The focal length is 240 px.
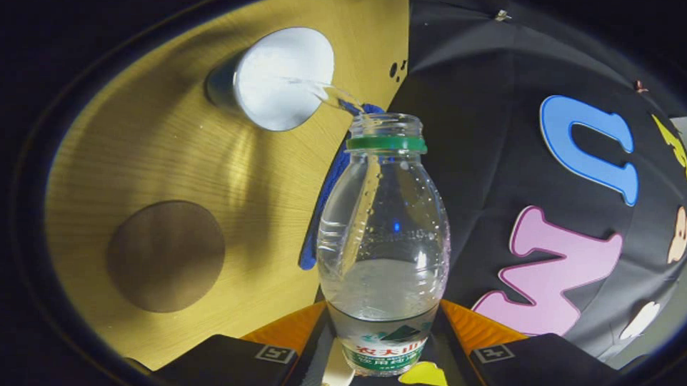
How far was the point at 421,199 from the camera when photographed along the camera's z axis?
0.09m

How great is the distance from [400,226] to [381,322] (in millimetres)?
53

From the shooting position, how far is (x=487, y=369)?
0.152ft

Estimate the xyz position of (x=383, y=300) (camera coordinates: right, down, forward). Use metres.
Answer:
(0.017, 0.052, 0.091)

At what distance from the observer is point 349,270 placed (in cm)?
9.5

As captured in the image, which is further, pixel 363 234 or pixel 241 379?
pixel 363 234

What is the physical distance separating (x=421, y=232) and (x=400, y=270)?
0.066ft

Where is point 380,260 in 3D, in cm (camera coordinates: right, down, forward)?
(1.5, 3.0, 9.1)

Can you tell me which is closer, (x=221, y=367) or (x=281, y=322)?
(x=221, y=367)

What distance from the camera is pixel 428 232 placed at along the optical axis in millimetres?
91

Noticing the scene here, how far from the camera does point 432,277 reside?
92mm

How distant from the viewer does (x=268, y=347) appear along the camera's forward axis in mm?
72

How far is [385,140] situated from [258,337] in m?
0.12

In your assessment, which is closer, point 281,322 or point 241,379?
point 241,379

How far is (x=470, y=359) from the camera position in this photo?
58 mm

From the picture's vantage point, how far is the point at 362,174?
0.319ft
